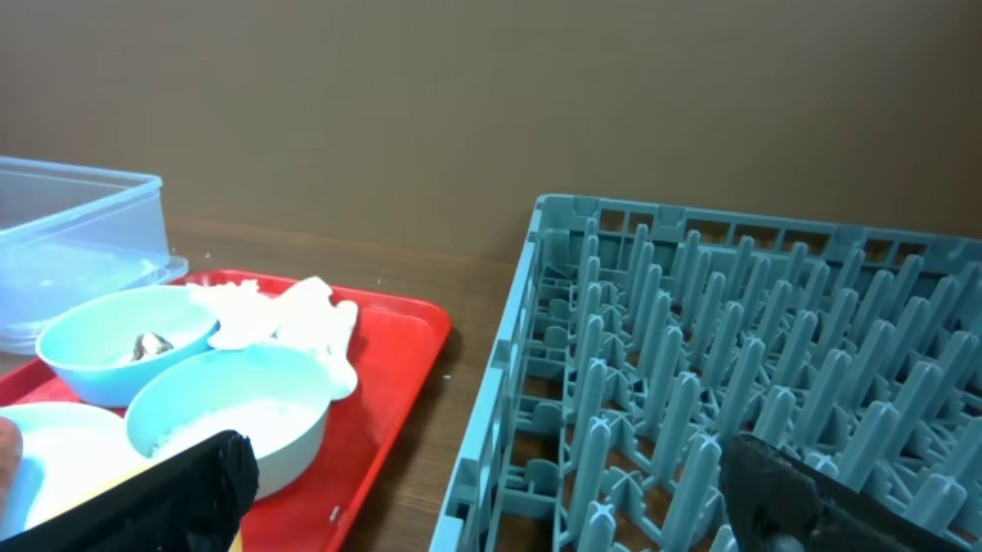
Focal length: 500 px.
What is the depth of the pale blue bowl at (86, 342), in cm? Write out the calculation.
Physical span ≈ 10.7 cm
Edge pixels: (64, 380), (189, 294)
Span in the image = √((189 - 64)² + (380 - 294)²) = 152 px
Depth = focal length · physical span / span in the image = 500 · 10.7 / 152 = 35.2 cm
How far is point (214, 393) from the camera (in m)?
0.340
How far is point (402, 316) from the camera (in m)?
0.498
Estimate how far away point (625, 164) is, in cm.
56.1
